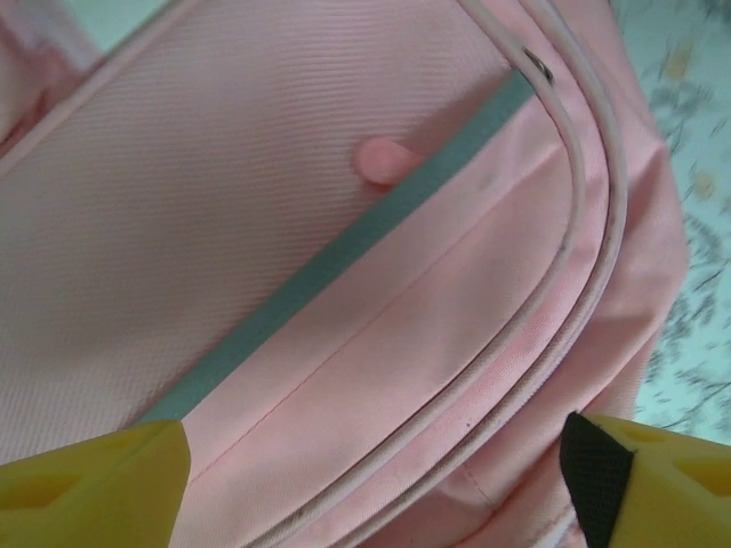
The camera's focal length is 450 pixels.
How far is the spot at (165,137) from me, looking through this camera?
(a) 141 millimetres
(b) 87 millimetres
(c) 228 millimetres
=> a
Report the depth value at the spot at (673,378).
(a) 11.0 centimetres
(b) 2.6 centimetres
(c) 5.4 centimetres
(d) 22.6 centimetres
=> d
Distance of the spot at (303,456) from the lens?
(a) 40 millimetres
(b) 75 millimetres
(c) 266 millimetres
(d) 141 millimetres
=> d
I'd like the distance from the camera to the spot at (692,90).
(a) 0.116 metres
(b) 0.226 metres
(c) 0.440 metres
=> b
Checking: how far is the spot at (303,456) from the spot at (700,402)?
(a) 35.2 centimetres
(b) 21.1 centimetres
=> b
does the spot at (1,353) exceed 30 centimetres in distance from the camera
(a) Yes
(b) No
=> b
